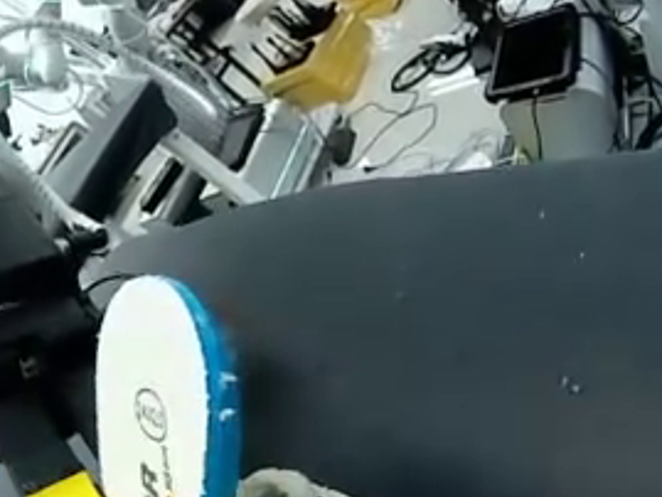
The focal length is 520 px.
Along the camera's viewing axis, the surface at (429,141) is 5.5 feet out.
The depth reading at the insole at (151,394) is 0.3 feet.
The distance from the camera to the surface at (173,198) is 6.8 feet.
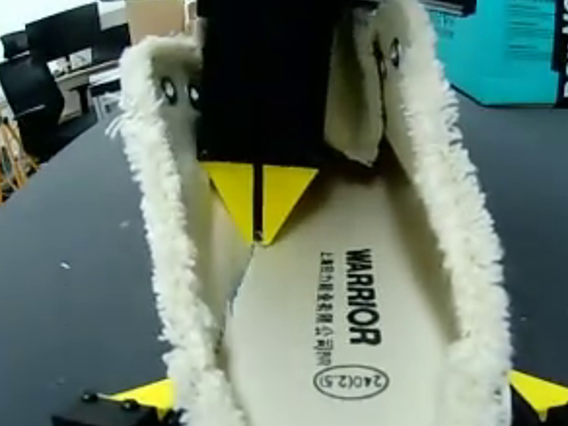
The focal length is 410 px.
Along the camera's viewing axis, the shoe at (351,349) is 0.3 feet out.
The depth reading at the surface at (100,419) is 0.2 feet.
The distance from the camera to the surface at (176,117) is 0.4 feet.
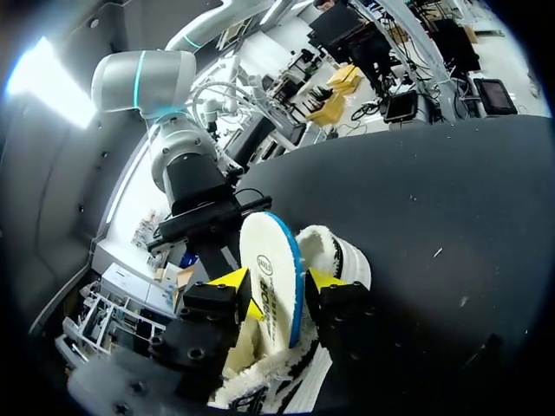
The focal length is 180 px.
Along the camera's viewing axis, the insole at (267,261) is 0.3 feet out.
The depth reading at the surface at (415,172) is 0.5 feet.
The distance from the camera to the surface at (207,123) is 4.3 feet.
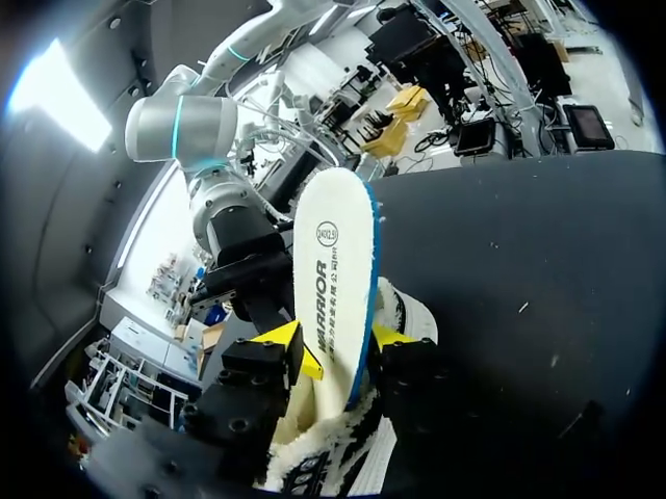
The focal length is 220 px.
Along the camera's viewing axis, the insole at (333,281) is 0.3 feet out.
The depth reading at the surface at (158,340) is 9.4 feet.
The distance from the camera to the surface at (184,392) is 7.2 feet.
